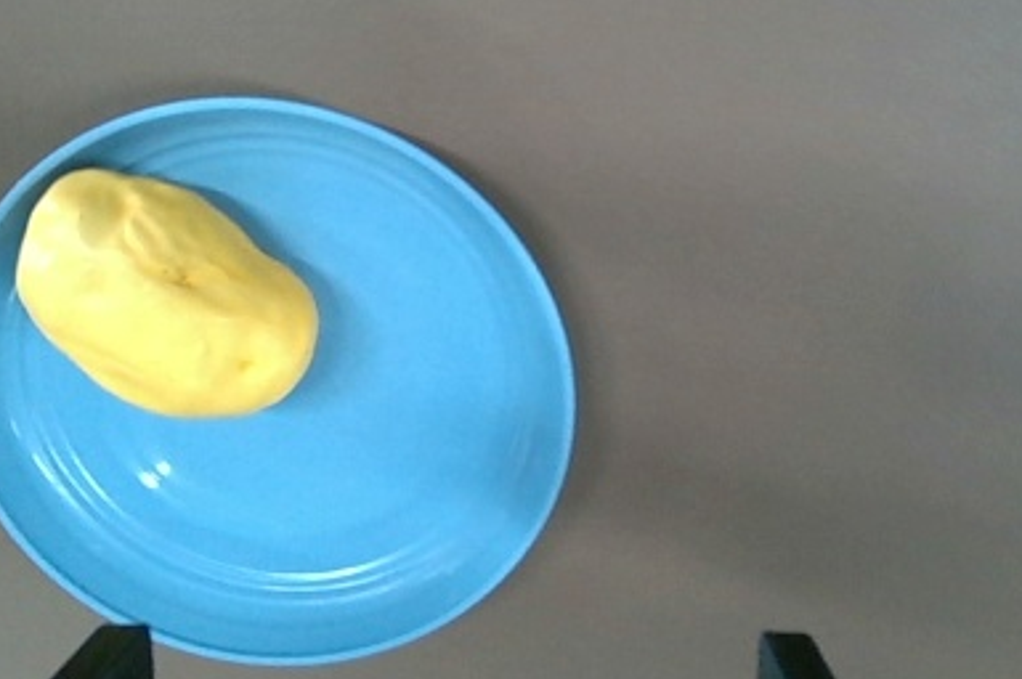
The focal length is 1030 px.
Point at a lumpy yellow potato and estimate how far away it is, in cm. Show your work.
Position in the image: (144, 282)
Endpoints: (43, 199), (280, 400)
Apparent size = √((280 - 43)² + (400 - 199)²) = 311 px
Physical size ≈ 8.6 cm
Depth = focal length × physical size / apparent size = 1030 × 8.6 / 311 = 28.5 cm
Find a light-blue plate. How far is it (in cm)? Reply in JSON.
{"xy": [327, 526], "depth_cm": 35.5}
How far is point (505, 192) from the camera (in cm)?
32.8
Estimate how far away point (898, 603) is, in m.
0.38
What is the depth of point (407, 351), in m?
0.34
